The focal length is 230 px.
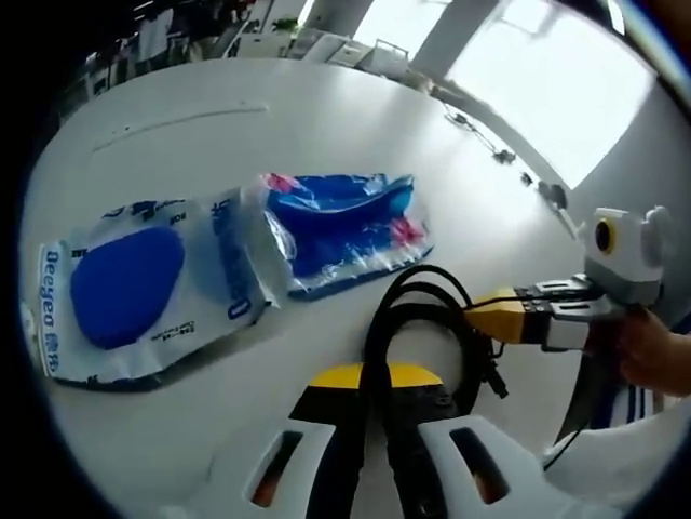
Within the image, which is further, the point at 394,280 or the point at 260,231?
the point at 394,280

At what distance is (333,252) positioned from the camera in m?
0.159

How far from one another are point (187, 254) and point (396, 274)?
0.506 feet

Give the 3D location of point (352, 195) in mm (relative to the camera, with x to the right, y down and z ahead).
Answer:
(-14, -66, 204)

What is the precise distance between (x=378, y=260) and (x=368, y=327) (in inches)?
2.09

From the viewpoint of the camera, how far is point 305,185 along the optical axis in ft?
0.609

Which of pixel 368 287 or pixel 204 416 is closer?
pixel 204 416

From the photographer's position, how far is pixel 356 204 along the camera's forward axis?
0.164 m

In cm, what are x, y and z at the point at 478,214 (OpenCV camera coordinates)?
(16.4, -7.7, 30.5)

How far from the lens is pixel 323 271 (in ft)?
0.488

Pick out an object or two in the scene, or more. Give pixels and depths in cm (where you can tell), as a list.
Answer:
- coiled black cable (423, 317)
- blue packet (346, 225): 16.7 cm
- white table (215, 119): 20.4 cm

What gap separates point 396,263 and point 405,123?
385 millimetres

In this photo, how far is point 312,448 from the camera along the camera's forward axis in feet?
0.156

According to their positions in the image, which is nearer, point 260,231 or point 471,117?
point 260,231

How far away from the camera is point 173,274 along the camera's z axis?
0.102 meters

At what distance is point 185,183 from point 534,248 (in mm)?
527

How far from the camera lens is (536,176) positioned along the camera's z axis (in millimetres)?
1054

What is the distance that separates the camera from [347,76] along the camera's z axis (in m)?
0.553
